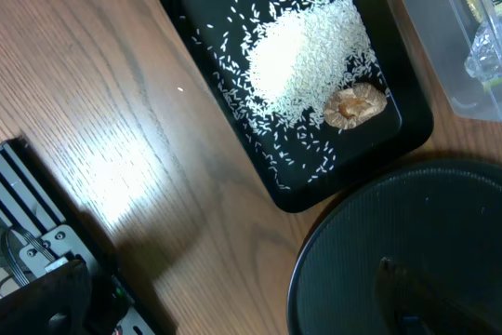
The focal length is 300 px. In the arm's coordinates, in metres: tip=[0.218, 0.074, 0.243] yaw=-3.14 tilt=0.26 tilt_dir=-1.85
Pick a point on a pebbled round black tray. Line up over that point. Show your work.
Pebbled round black tray: at (436, 218)
Going straight down, the gripper lands at: (214, 152)
Gap right in the picture ≈ 0.275 m
Gap up in the picture ≈ -0.082 m
Picture right, in the arm's axes = (cos(yaw), sin(yaw)) = (cos(-3.14), sin(-3.14)) = (-1.000, -0.002)
Picture up, in the arm's axes = (-sin(yaw), cos(yaw)) = (0.002, -1.000)
Move = gap right × picture right + gap up × picture up = 0.275 × (-1.000, -0.002) + (-0.082) × (0.002, -1.000) = (-0.275, 0.081) m
Goal = tip + move = (0.218, 0.074) + (-0.275, 0.081) = (-0.057, 0.155) m
Length of the move = √((-0.275)² + 0.081²) = 0.287 m
Lined up already (within 0.02 m)? 0.287 ≥ 0.02, so no
